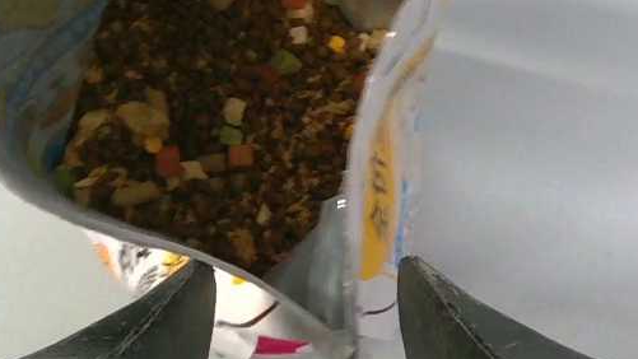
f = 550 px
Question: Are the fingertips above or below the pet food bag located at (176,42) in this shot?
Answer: below

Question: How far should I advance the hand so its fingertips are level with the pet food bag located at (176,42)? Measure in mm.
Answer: 182

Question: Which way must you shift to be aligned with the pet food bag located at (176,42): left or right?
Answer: left

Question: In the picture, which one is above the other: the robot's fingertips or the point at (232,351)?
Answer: the robot's fingertips

